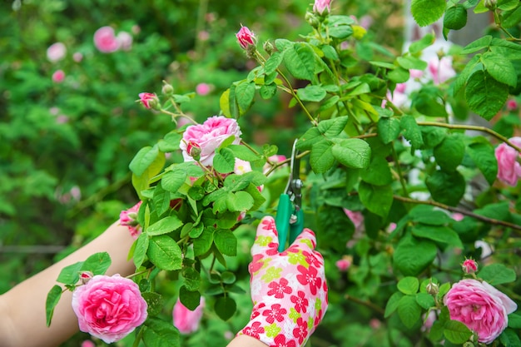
Measured across, the serrated leaf at (x=485, y=95) comes to 4.1cm.
The pink rose bloom at (x=109, y=307) is approximately 6.9cm in width.
The distance between the lens and the pink rose bloom at (x=109, y=307) is 82.8cm.
The estimated distance from the green leaf at (x=438, y=234) to the pruning shears at (x=290, y=205) is 19.3cm.
